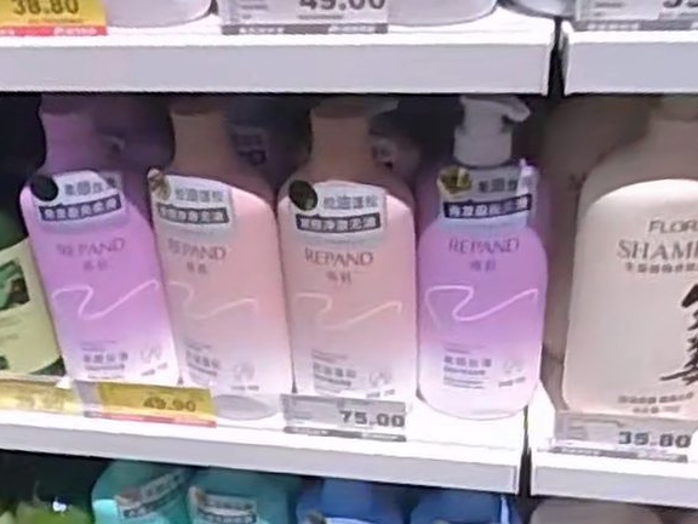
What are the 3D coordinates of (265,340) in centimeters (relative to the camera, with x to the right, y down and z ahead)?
(-5.8, 5.4, 62.5)

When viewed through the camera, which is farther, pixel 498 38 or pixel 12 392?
pixel 12 392

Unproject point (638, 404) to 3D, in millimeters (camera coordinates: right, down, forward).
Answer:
(191, 94, 604)

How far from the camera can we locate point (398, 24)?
489mm

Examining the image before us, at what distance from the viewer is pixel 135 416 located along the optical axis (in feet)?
2.23

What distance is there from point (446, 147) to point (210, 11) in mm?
178

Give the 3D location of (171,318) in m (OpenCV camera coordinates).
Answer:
(-0.129, 0.041, 0.653)

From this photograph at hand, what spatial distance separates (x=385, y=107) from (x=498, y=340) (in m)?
0.18

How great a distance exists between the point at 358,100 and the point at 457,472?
11.10 inches

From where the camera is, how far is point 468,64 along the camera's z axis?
1.555 ft

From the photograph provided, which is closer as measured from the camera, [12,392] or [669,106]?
[669,106]

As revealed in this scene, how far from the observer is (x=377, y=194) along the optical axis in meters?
0.55

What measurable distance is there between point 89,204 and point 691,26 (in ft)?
1.24

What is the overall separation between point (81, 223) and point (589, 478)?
1.267ft

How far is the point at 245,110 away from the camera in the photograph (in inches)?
24.56

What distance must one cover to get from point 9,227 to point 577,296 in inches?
15.75

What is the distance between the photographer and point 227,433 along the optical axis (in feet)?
2.19

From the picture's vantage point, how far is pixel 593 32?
1.563ft

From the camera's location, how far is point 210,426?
2.201 ft

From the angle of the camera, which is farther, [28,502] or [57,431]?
[28,502]

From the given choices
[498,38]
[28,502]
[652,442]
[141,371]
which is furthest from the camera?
[28,502]

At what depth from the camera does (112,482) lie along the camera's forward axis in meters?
0.77

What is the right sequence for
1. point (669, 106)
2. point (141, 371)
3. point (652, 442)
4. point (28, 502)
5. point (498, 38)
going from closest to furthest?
point (498, 38) → point (669, 106) → point (652, 442) → point (141, 371) → point (28, 502)
